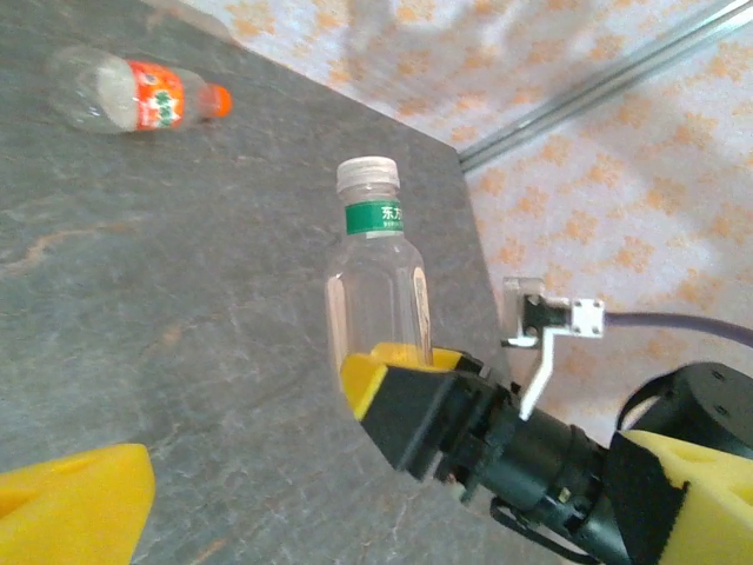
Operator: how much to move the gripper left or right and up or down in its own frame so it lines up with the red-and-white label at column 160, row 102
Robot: It's 18.1 cm left and 4.1 cm up in the gripper's frame.
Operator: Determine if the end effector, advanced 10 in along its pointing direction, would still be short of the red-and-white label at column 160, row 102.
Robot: yes
